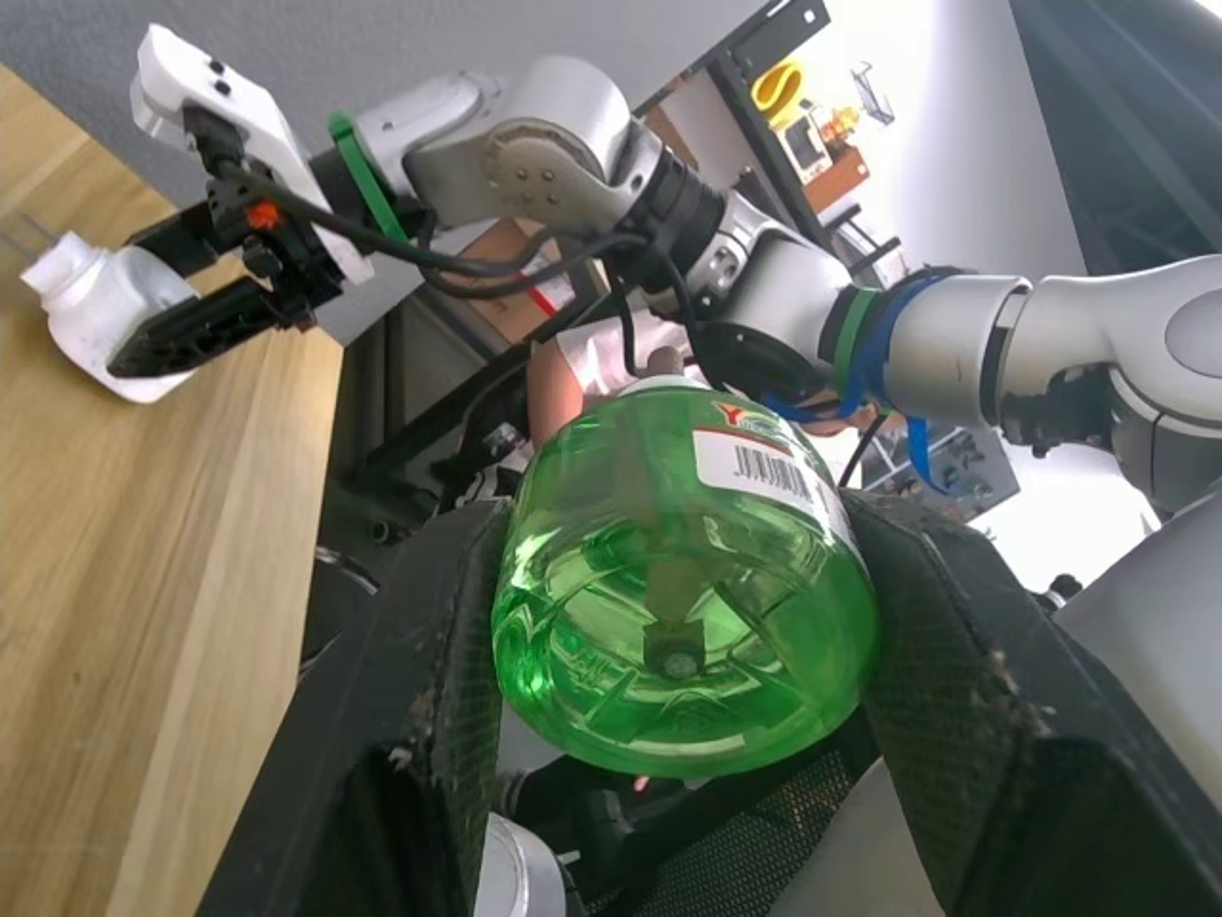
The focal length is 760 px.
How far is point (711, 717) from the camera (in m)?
0.084
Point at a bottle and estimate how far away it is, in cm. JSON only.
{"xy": [684, 621], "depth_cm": 8.1}
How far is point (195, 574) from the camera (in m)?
0.340
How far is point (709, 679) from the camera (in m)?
0.083
